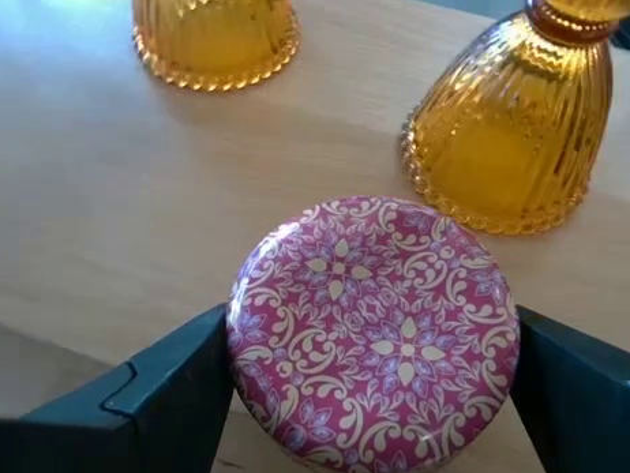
the pink patterned round holder near (374, 321) grip opening - 5.8 centimetres
